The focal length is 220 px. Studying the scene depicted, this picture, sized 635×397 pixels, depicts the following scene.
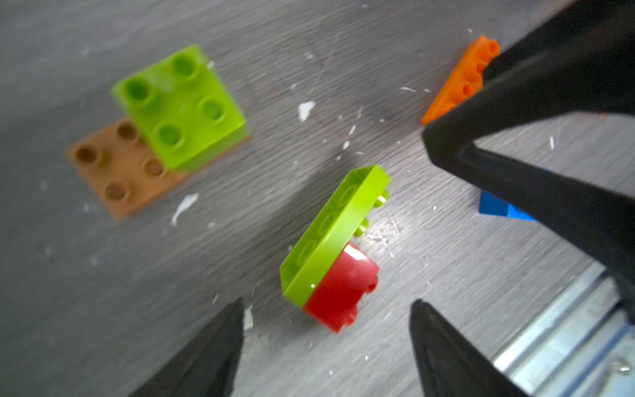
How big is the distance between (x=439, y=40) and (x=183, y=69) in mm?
146

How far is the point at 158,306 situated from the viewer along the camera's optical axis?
3.98 inches

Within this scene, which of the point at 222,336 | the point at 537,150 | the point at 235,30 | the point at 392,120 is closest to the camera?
the point at 222,336

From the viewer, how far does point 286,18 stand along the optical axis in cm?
11.6

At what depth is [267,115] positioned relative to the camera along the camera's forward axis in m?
0.113

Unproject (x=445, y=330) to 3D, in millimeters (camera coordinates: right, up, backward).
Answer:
(40, -42, -71)

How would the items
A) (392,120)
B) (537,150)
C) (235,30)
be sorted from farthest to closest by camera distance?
(537,150) → (392,120) → (235,30)

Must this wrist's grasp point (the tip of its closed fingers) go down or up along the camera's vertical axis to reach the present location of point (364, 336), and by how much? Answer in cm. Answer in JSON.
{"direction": "down", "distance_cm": 2.8}

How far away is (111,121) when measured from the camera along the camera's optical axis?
9.7 cm

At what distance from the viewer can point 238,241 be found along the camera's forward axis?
0.361 ft

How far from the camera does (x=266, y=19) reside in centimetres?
11.3

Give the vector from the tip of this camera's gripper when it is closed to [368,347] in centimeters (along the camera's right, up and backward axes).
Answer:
(2.7, -3.4, -3.3)

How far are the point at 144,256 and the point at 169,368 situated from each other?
0.057 m

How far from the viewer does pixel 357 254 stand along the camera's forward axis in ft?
0.311

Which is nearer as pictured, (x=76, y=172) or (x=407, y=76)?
(x=76, y=172)

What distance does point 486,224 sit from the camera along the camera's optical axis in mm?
149

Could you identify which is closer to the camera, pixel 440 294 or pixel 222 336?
pixel 222 336

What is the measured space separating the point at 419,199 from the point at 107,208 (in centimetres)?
15.9

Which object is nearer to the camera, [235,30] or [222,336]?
[222,336]

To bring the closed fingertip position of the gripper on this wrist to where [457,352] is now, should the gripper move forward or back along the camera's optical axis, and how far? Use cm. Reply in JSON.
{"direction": "back", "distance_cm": 3.2}

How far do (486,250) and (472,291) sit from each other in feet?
0.088

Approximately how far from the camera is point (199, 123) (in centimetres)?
7.8

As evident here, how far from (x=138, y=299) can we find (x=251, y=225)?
0.057 m

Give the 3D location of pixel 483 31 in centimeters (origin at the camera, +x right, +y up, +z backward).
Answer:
(10.8, 10.1, -14.9)

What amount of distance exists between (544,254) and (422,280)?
0.346ft

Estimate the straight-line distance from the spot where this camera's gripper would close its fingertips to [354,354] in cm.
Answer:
5.0

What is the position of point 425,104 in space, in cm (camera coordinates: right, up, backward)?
(6.4, 5.1, -13.7)
